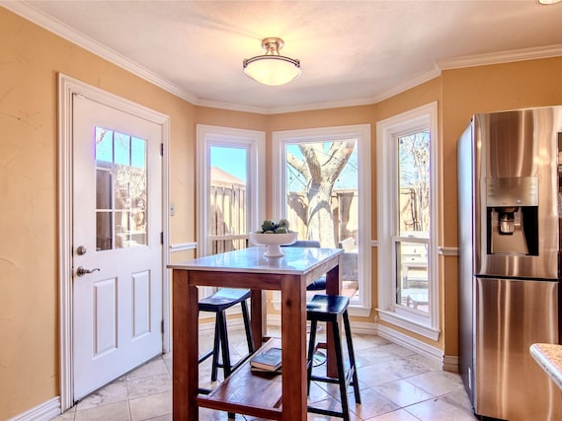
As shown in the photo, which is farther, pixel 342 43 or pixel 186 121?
pixel 186 121

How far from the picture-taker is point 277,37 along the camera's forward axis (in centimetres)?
236

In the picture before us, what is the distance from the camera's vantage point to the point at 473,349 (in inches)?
85.1

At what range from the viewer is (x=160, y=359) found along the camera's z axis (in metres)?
3.07

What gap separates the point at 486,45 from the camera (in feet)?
8.15

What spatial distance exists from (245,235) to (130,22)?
7.57 ft

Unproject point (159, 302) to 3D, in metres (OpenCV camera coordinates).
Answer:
(-1.07, 0.81, 3.15)

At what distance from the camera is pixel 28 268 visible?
80.8 inches

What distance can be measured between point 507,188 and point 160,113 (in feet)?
8.85

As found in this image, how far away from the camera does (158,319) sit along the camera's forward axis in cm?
313

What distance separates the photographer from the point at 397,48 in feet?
8.36

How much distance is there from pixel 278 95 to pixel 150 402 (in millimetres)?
2811

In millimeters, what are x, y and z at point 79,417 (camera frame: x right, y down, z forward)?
(-1221, 1258, 2187)

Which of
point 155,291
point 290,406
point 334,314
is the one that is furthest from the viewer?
point 155,291

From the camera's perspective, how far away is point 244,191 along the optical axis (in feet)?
13.0

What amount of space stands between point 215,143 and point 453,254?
253cm

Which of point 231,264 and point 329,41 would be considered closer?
point 231,264

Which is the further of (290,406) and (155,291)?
(155,291)

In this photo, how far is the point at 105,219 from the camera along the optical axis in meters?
2.59

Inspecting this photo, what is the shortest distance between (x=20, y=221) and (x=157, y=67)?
1571mm

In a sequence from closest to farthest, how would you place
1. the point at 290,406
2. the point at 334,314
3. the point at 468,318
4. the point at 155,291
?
the point at 290,406, the point at 334,314, the point at 468,318, the point at 155,291

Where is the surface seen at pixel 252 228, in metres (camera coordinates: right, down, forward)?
(-0.31, 0.20, 3.94)

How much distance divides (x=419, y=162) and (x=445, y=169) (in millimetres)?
515
